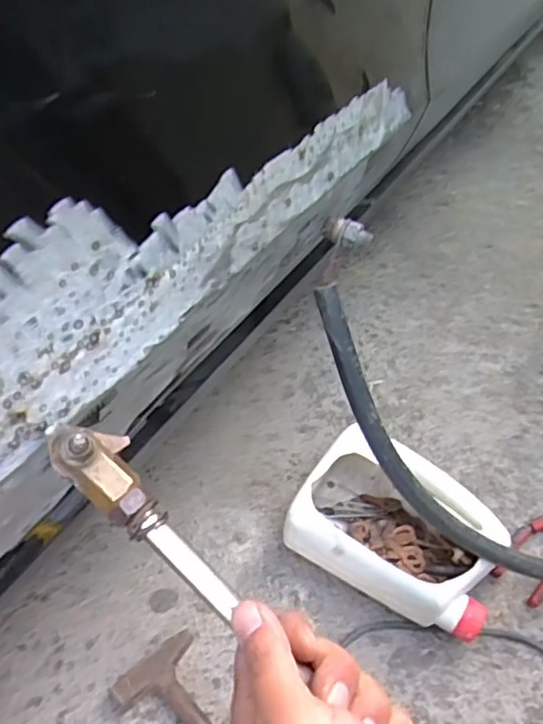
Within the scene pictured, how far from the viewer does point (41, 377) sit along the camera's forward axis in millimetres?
309

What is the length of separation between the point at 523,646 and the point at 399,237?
0.70 meters

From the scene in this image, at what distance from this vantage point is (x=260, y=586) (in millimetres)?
699

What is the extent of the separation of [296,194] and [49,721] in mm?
567

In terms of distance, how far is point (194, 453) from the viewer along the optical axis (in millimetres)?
817

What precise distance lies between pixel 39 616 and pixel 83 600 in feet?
0.16

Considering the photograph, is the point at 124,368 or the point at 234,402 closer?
the point at 124,368

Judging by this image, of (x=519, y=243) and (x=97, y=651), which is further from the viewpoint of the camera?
(x=519, y=243)

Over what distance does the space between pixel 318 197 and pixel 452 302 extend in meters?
0.60

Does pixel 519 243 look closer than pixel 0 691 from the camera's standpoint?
No

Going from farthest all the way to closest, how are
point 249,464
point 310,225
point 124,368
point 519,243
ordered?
1. point 519,243
2. point 249,464
3. point 310,225
4. point 124,368

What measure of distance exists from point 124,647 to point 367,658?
0.27m

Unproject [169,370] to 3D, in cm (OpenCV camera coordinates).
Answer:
(-7.1, 0.6, 42.5)

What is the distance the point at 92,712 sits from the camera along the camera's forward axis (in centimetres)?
62.3

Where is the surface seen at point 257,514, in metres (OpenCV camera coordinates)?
(-0.018, 0.192, 0.768)

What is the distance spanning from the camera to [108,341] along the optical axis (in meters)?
0.34

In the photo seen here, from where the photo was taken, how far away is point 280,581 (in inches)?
27.99

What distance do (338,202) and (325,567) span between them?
413 millimetres

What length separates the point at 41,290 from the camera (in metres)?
0.29

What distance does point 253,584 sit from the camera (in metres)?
0.70

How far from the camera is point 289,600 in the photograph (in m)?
0.70

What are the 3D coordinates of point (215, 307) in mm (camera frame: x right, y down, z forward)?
(-39, -38, 424)

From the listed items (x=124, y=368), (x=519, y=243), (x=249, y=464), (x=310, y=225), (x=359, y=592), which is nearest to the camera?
(x=124, y=368)
